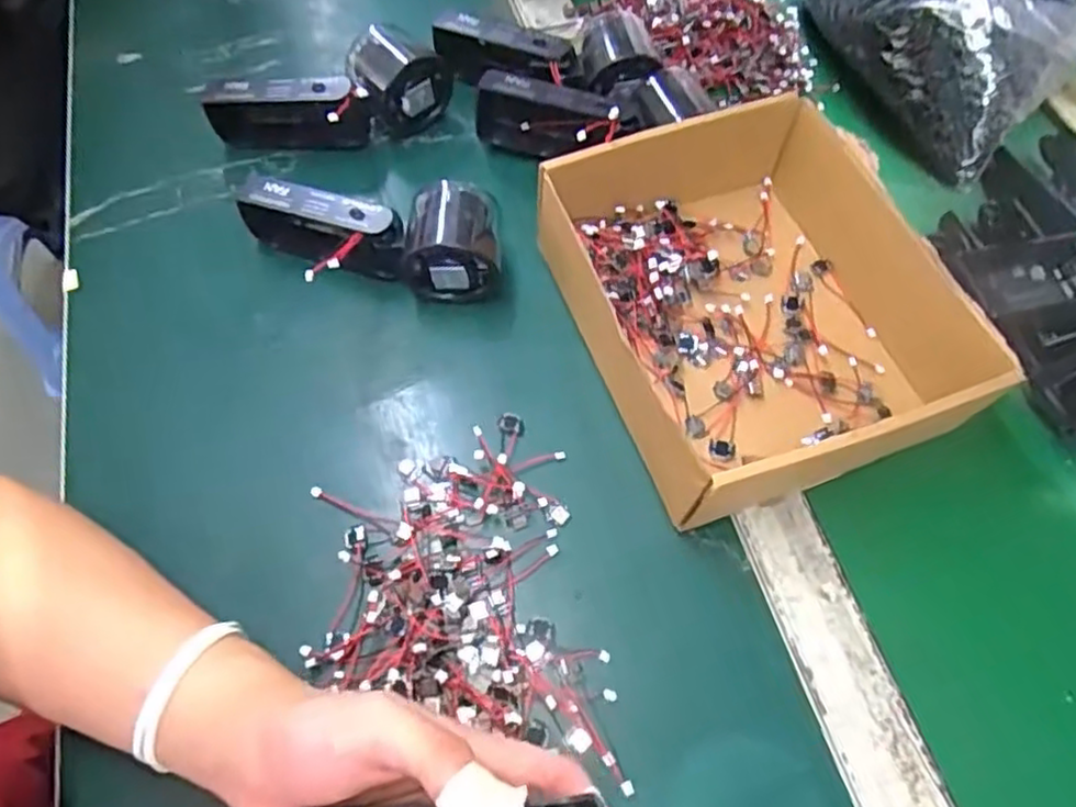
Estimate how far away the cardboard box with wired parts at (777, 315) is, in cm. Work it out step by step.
Edges: (679, 123), (847, 474)
Real span ~ 22.1 cm
Span in pixels = sqrt((847 - 679)**2 + (474 - 123)**2) = 389 px
Focal length ~ 750 px
Distance from the camera = focal length * real span / span in pixels = 750 * 22.1 / 389 = 42.6 cm
